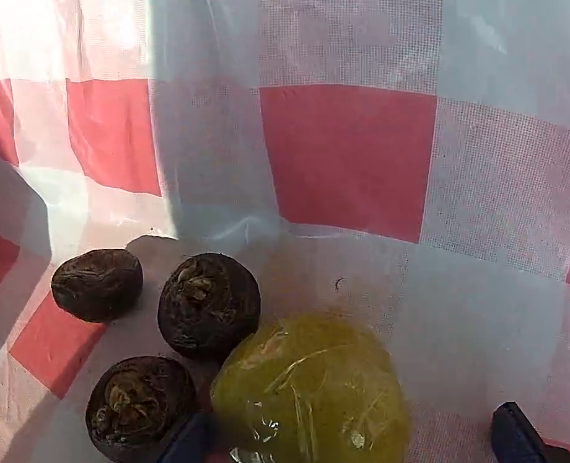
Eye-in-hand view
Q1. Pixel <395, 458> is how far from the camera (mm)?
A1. about 88 millimetres

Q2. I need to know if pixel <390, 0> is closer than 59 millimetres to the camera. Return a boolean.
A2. false

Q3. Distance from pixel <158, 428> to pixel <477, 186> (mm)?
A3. about 123 millimetres

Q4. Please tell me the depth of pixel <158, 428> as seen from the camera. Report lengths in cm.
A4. about 10 centimetres

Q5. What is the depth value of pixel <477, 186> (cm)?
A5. about 11 centimetres

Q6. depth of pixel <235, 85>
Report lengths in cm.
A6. about 12 centimetres

